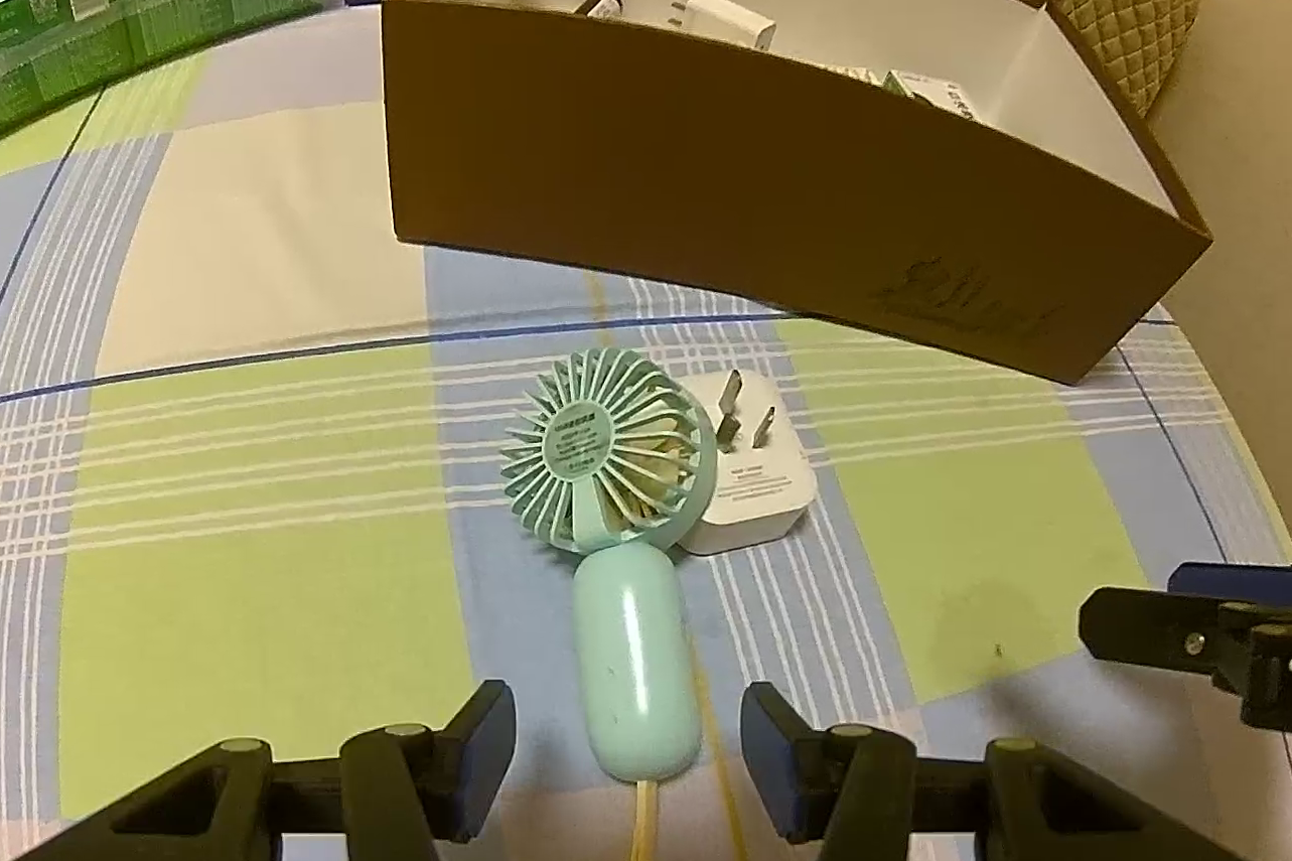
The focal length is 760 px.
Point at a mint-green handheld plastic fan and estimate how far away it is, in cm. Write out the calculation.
Pixel: (623, 560)
Endpoints: (593, 751), (615, 349)
Size in the image = sqrt((615 - 593)**2 + (751 - 349)**2) = 403 px
True size ~ 11.9 cm
Distance = focal length * true size / size in the image = 760 * 11.9 / 403 = 22.4 cm
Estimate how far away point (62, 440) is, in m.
0.235
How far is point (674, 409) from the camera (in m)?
0.221
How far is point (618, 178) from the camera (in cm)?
26.4
